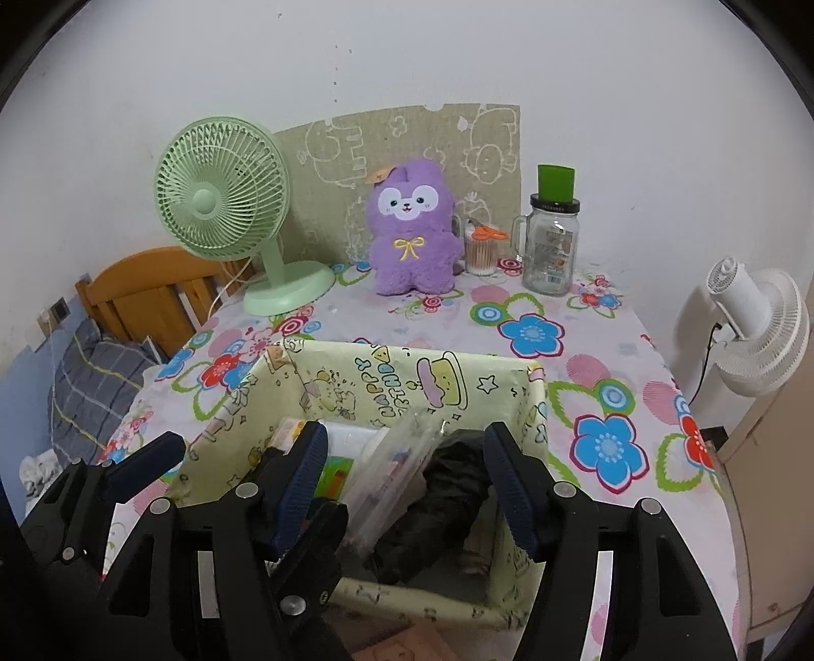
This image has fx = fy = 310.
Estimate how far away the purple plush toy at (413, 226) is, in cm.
47.1
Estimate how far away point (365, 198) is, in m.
0.52
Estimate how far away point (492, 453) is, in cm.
10.7
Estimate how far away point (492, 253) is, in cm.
47.4
